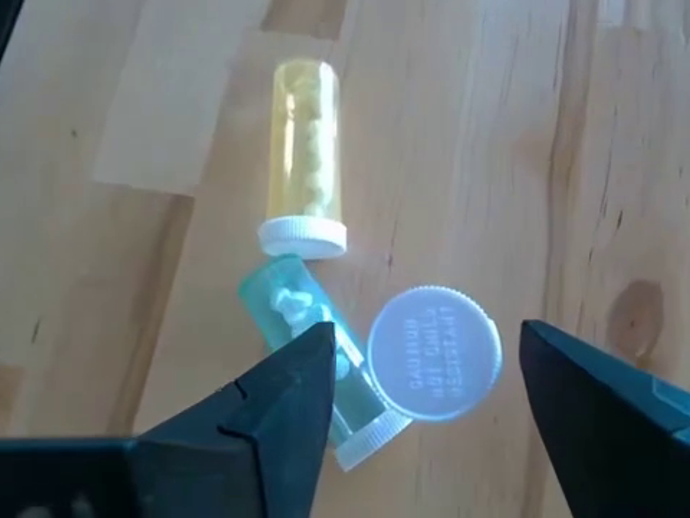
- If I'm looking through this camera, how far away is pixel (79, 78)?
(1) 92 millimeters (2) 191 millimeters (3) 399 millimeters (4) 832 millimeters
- (2) 191 millimeters
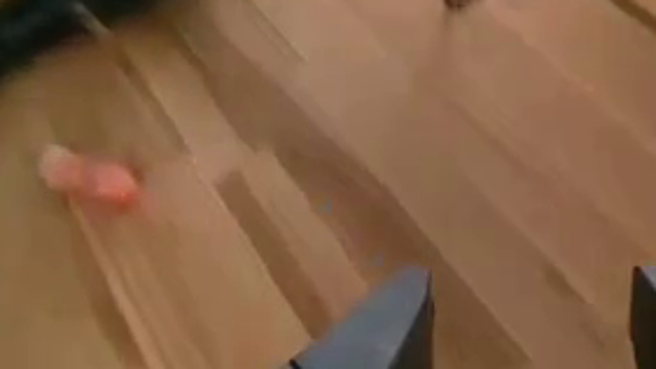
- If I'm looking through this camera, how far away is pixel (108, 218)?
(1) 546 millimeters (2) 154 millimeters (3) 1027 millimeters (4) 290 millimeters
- (1) 546 millimeters
